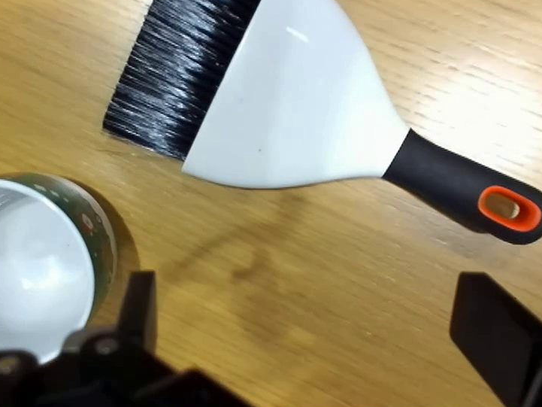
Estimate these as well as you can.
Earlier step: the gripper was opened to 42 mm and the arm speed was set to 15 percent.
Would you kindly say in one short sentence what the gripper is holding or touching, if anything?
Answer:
The gripper does not appear to be holding anything.
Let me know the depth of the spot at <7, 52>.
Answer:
Roughly 14.9 in from the viewpoint.
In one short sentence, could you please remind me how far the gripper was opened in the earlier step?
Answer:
The gripper was opened to 42 mm.
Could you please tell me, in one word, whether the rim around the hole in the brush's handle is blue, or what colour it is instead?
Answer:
Orange
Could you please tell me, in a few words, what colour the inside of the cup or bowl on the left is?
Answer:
It is white.
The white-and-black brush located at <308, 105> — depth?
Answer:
Somewhere near 14.9 in.
